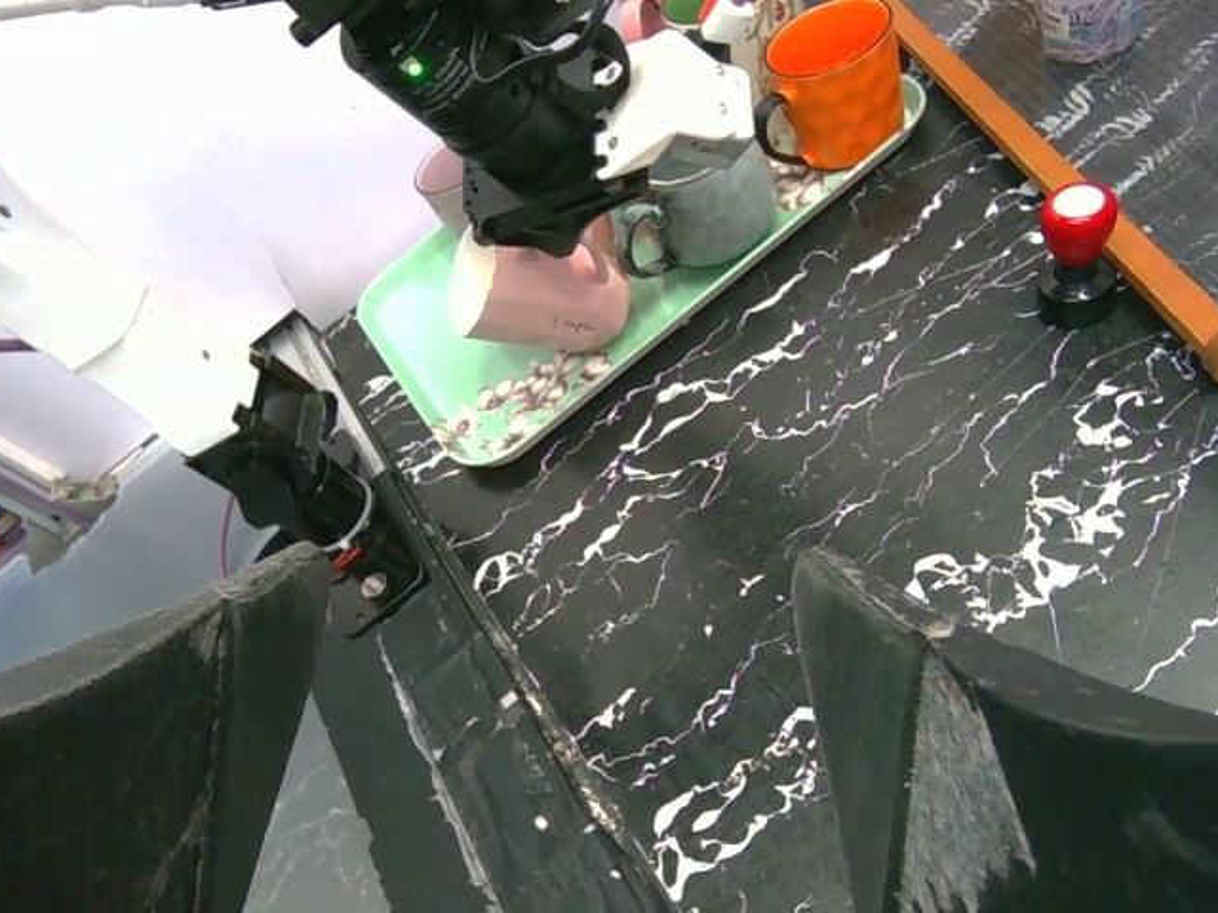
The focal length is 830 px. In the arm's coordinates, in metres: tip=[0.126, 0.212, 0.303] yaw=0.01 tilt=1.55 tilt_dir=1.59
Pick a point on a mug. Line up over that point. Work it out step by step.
Mug: at (708, 213)
Where the gripper would land: (866, 879)
Gap right in the picture ≈ -0.005 m
Gap up in the picture ≈ 0.392 m
Picture right, in the arm's axes = (cos(yaw), sin(yaw)) = (cos(0.01), sin(0.01)) = (1.000, 0.010)
Picture up, in the arm's axes = (-sin(yaw), cos(yaw)) = (-0.010, 1.000)
Move = gap right × picture right + gap up × picture up = -0.005 × (1.000, 0.010) + 0.392 × (-0.010, 1.000) = (-0.009, 0.392) m
New position = tip + move = (0.126, 0.212) + (-0.009, 0.392) = (0.117, 0.604) m
Length of the move = √((-0.009)² + 0.392²) = 0.392 m
Lined up before moving (within 0.02 m)? 0.392 ≥ 0.02, so no
